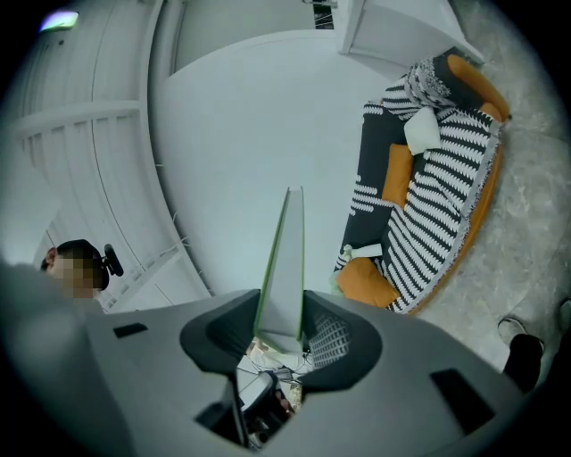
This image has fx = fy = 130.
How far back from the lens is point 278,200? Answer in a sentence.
Point 278,200 appears at a camera distance of 1167 mm.

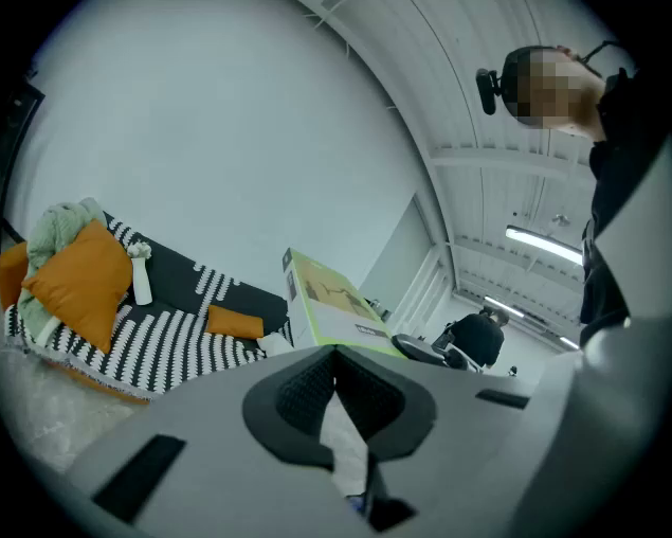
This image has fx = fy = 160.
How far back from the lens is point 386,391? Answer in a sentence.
Point 386,391 appears at a camera distance of 62 mm.

